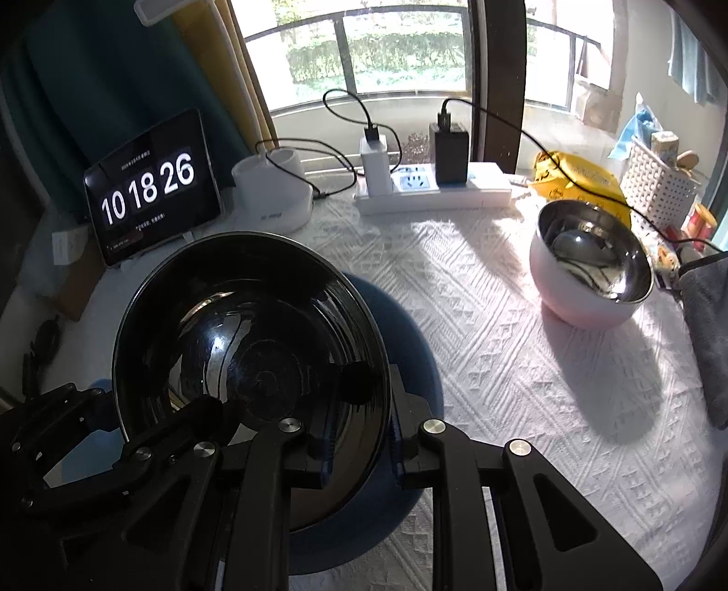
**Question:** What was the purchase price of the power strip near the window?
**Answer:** The purchase price of the power strip cannot be determined from the photo.

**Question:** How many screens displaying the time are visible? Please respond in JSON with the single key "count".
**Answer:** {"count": 1}

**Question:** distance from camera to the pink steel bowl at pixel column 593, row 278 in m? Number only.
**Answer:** 0.177

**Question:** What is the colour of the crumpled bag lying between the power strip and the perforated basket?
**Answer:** The crumpled bag is yellow.

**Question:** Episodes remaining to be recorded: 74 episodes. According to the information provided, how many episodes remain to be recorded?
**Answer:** There are 74 episodes remaining to be recorded.

